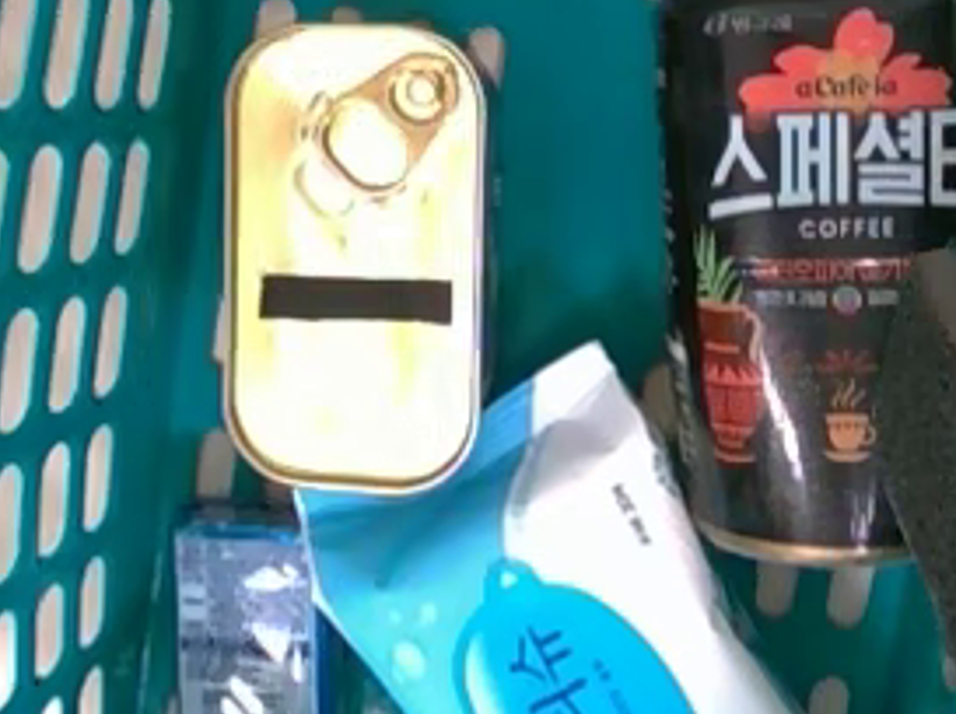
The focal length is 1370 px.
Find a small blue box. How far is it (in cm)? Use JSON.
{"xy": [250, 666], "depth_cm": 32.9}
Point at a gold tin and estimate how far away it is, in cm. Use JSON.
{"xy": [358, 260], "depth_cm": 29.3}
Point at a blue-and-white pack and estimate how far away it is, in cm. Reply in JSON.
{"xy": [597, 712], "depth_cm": 28.8}
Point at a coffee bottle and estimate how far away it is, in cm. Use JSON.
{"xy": [824, 222], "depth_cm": 26.5}
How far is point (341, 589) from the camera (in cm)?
30.1
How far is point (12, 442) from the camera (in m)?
0.284
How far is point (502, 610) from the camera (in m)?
0.293
